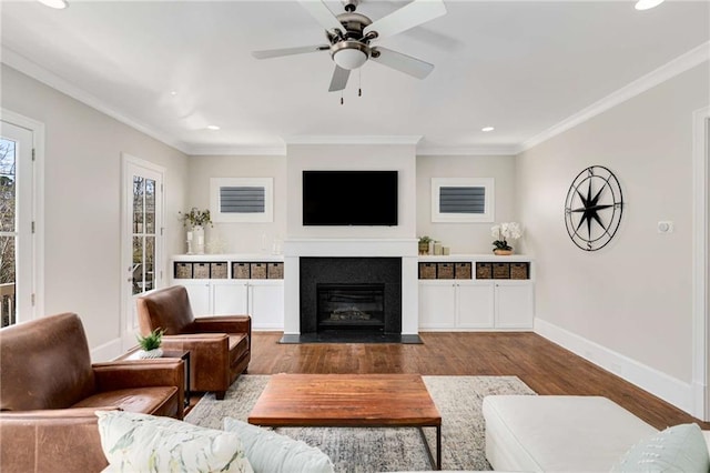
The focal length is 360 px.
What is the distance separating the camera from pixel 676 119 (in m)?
2.87

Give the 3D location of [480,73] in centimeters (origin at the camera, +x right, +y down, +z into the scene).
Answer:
(106, -137, 300)

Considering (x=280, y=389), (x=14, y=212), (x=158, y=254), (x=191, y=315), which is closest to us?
(x=280, y=389)

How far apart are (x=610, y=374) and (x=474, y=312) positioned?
1840 millimetres

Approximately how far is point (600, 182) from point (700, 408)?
7.01 ft

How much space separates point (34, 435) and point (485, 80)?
3.72m

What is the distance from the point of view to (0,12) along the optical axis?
2.18 metres

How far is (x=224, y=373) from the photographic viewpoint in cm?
297

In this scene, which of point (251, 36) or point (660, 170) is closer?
point (251, 36)

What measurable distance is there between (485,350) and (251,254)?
138 inches

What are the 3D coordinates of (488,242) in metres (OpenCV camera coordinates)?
(2.14, 0.10, 5.71)

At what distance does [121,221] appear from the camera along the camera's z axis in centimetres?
405

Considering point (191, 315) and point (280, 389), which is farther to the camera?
point (191, 315)

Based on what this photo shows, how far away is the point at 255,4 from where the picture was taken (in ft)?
6.89

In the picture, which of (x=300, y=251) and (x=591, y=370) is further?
(x=300, y=251)

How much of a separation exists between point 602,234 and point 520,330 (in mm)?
1997

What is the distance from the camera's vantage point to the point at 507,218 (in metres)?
5.73

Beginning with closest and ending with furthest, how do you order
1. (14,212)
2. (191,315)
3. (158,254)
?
(14,212)
(191,315)
(158,254)

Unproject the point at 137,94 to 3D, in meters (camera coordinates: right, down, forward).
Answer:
(-2.13, -1.38, 3.48)

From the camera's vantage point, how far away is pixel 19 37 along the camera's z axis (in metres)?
2.47

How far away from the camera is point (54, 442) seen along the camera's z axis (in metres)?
1.51

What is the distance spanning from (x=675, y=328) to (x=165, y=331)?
4.22m

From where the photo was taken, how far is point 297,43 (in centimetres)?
260
